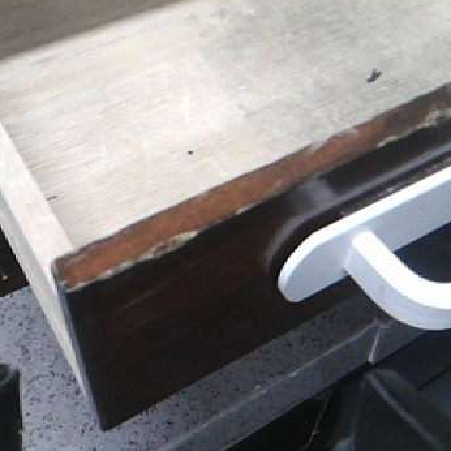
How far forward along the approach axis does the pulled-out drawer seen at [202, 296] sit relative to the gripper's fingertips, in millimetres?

46 mm

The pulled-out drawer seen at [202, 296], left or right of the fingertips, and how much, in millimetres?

Right: 4 mm

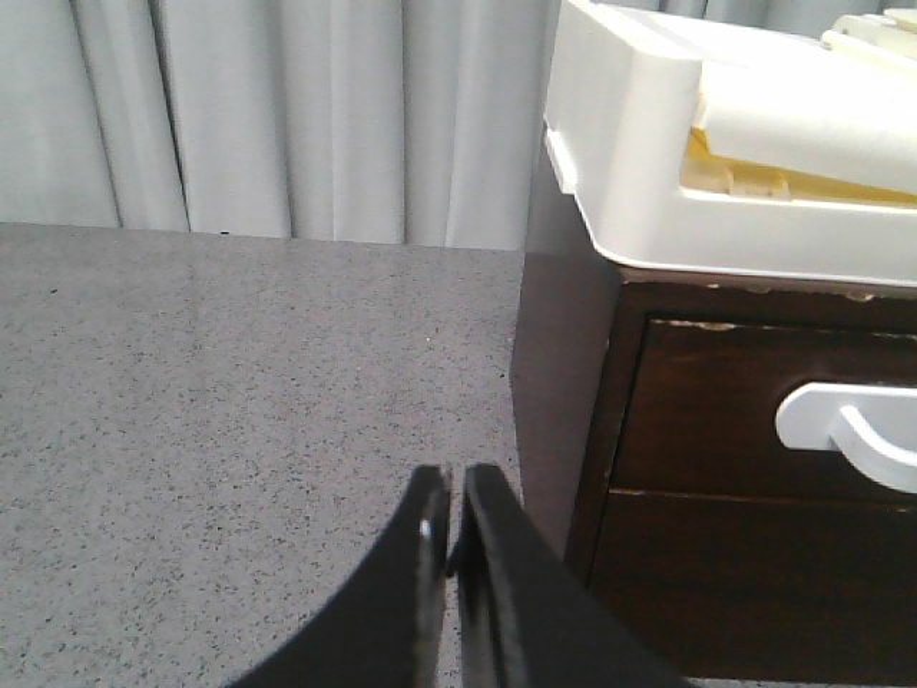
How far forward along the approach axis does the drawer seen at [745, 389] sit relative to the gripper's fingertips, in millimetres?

143 mm

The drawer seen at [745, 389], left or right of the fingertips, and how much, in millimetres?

Right: 111 mm

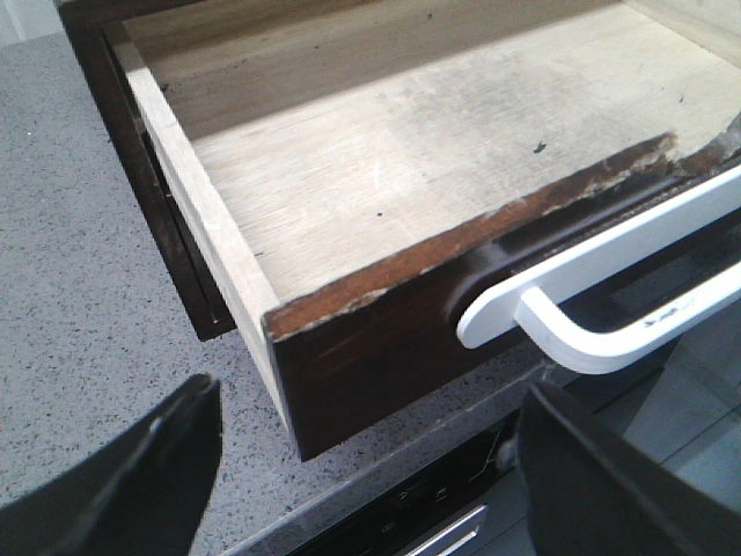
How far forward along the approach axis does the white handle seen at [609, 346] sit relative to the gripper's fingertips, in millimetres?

45 mm

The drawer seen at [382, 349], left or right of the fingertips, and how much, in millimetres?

Right: 4 mm

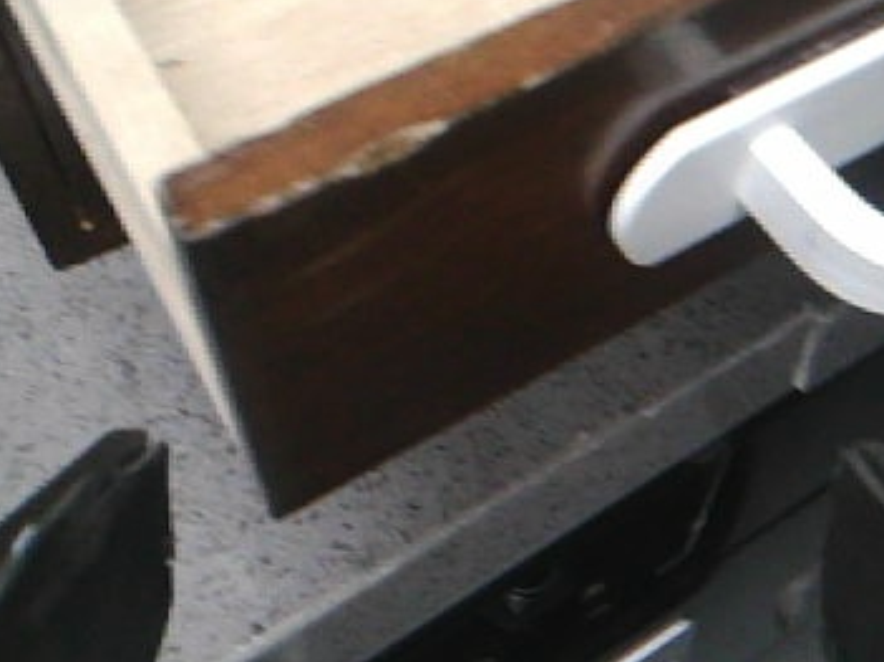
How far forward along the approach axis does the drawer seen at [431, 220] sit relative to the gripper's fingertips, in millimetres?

40 mm

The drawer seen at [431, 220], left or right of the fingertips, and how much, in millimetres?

Left: 8 mm

